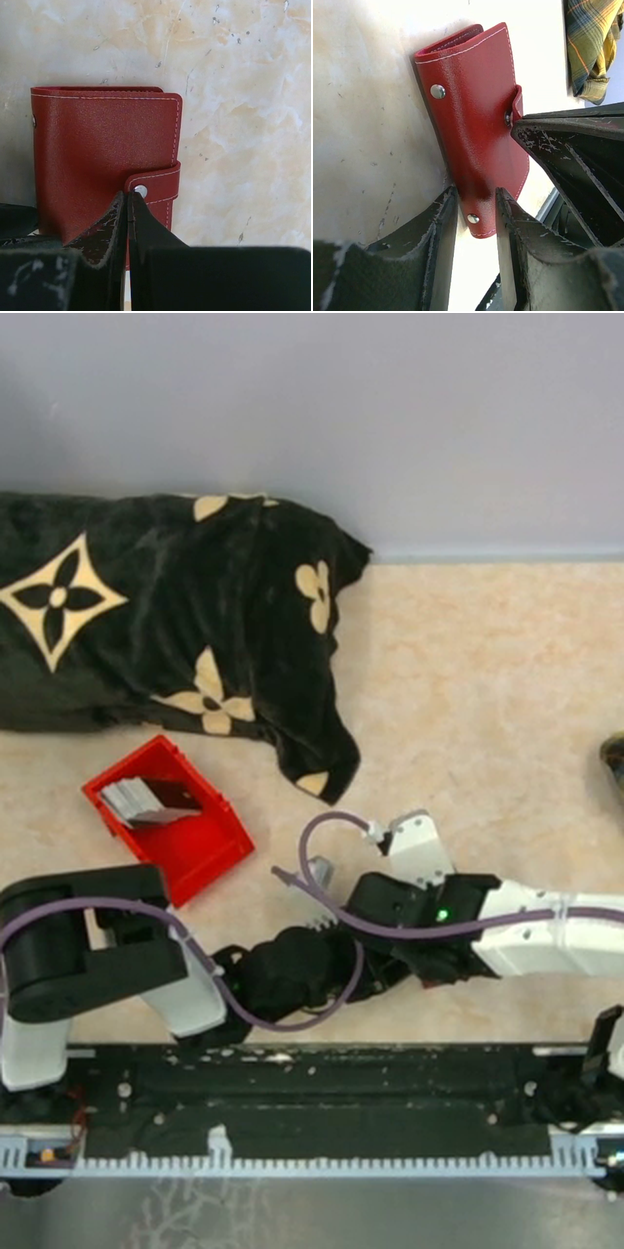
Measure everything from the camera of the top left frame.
Checking: how far is the spot at 87,105 from my camera right now? Answer in centimetres. Answer: Approximately 13 cm.
Range to the spot at 113,141? Answer in centimetres. Answer: Approximately 14 cm.
Would you say the spot at 163,14 is behind the spot at 244,217, depth-wise, from the camera's view? Answer: No.
Guess how far the table at 286,96 is from the lens. Answer in centimetres. Answer: Approximately 20 cm.
Does the spot at 68,10 sit beyond the 22 cm mark from the camera? Answer: No.
Say the depth of the spot at 303,124. Answer in centimetres. Answer: Approximately 22 cm.
Estimate the distance that separates the spot at 87,105 and the table at 286,96. Answer in centimetres. Answer: Approximately 14 cm.
